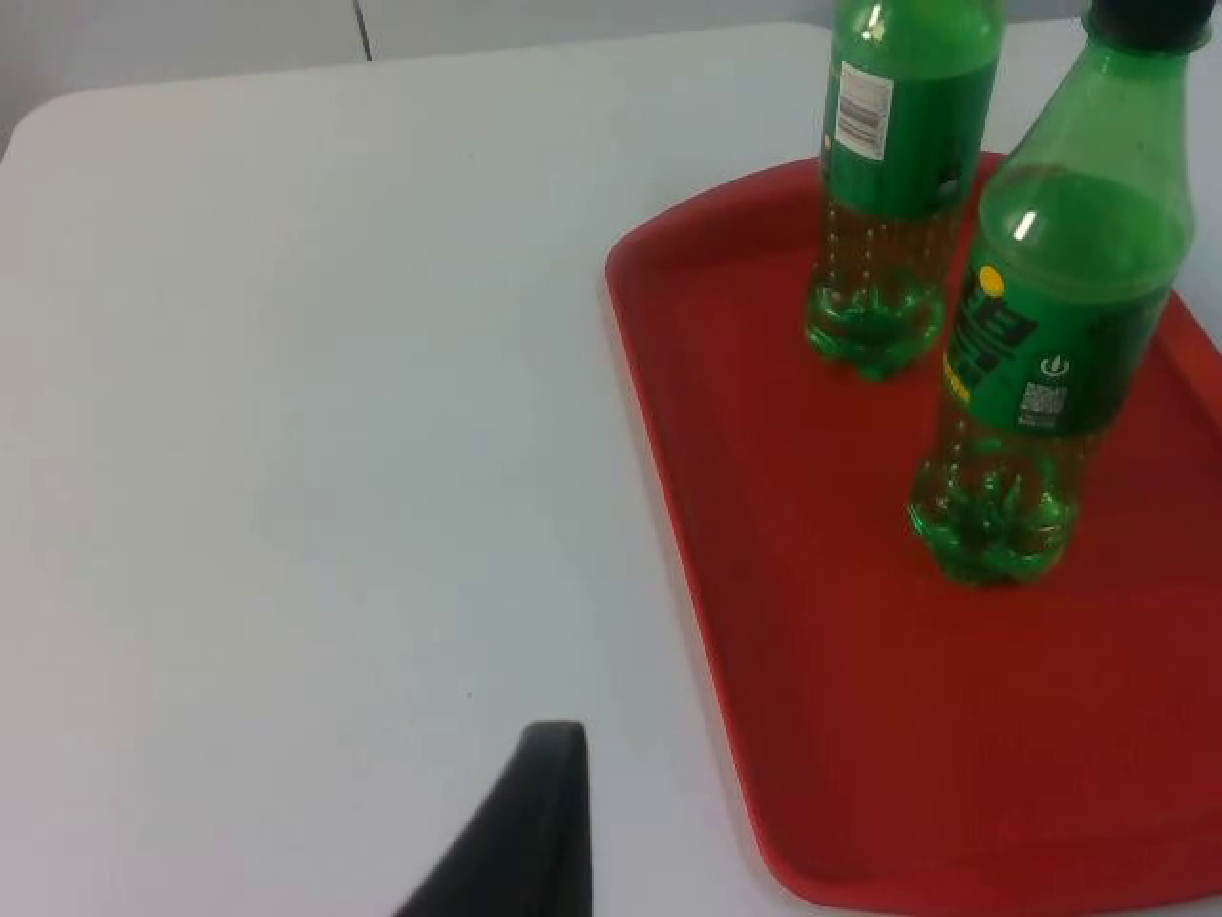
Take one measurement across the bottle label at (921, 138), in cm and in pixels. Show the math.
Physical size ≈ 5.8 cm
Edges: (823, 130), (977, 143)
Apparent size = sqrt((977 - 823)^2 + (143 - 130)^2) = 155 px
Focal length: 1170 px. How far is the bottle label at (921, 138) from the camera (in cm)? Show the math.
Distance = focal length * physical size / apparent size = 1170 * 5.8 / 155 = 43.8 cm
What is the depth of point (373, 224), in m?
0.626
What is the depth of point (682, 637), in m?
0.454
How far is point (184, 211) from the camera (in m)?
0.640
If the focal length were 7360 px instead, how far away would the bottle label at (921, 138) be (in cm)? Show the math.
Distance = focal length * physical size / apparent size = 7360 * 5.8 / 155 = 275.4 cm
